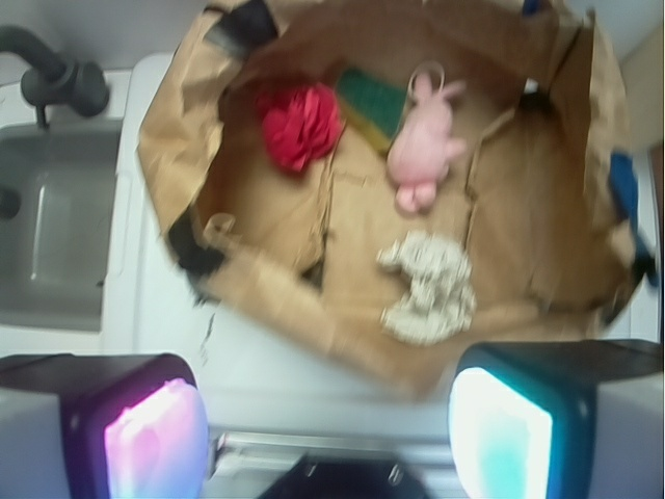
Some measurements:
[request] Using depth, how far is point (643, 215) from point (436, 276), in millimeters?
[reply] Straight line: 215 millimeters.
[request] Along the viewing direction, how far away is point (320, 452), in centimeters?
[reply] Estimated at 24.6 centimeters.
